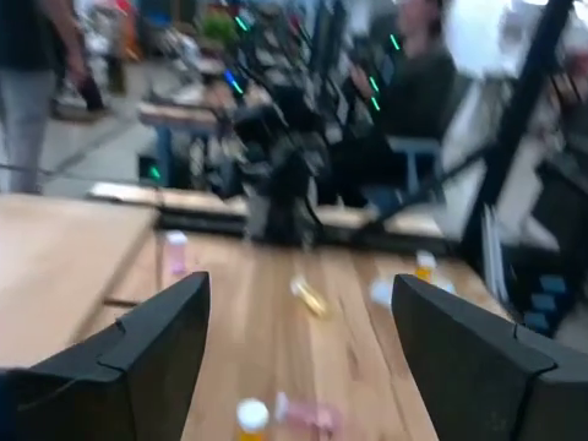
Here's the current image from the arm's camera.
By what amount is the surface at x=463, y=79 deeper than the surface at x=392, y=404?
146.7 cm.
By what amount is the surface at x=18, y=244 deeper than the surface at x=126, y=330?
29.1 cm.
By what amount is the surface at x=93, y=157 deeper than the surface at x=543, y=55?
288.3 cm.
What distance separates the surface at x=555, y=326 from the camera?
81.1 cm.
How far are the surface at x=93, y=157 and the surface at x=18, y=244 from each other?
354.3 cm.
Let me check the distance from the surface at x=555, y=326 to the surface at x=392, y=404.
55.2 cm.
